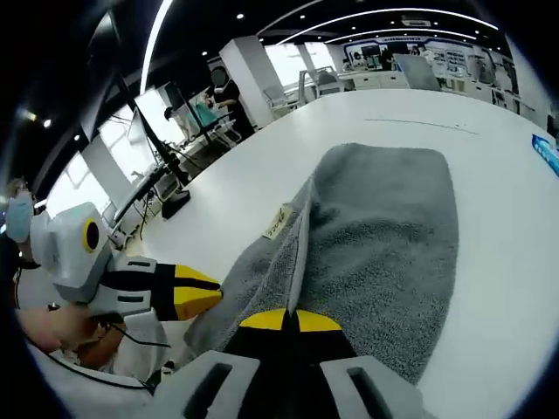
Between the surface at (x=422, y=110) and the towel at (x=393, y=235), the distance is 47 centimetres.
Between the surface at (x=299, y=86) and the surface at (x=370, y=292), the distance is 195 centimetres.
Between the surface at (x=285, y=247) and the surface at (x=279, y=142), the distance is 38 centimetres.
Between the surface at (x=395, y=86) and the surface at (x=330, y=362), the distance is 267 centimetres.
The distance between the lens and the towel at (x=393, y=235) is 13 centimetres.
